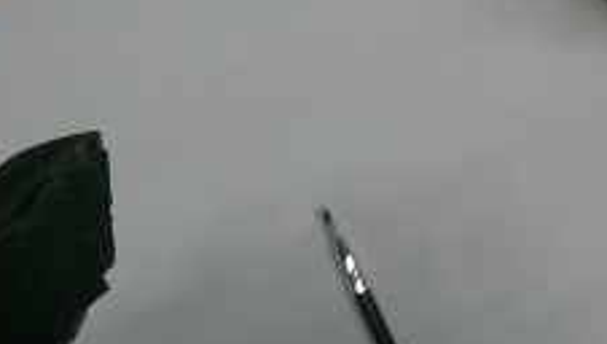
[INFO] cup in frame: false
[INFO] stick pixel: 385,342
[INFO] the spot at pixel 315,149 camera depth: 24.3 cm
